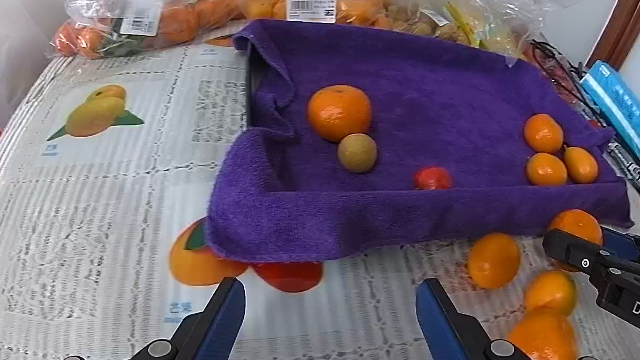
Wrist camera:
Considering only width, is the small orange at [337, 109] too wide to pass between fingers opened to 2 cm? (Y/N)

Y

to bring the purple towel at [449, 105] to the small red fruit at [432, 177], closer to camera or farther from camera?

closer

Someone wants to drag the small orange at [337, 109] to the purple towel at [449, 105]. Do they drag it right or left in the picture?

right

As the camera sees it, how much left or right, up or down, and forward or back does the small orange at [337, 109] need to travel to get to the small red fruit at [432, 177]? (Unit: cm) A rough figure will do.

right: 6 cm; down: 4 cm; back: 1 cm

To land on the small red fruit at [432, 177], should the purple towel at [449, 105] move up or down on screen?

down

